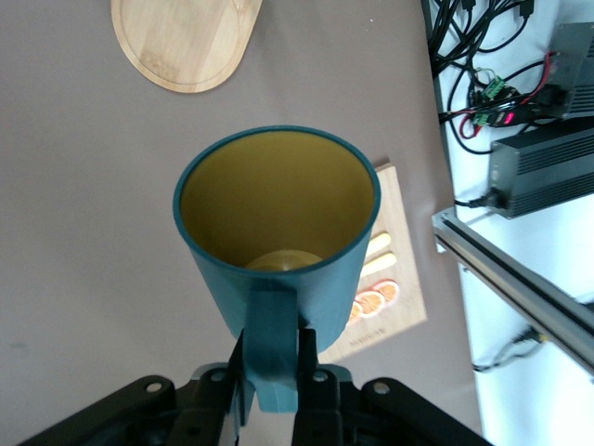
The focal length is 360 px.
### What's the depth to the cup at (278, 242)? [cm]
approx. 22.1 cm

### Which is further off, pixel (383, 36) or pixel (545, 229)?
pixel (545, 229)

### dist the cup at (278, 242) to pixel (302, 263)? [cm]
approx. 1.9 cm

### the camera and pixel (143, 334) less than 80 cm apart? Answer yes or no.
yes

### How far is pixel (541, 134) from where the picture was taken? [cm]
approx. 53.8 cm

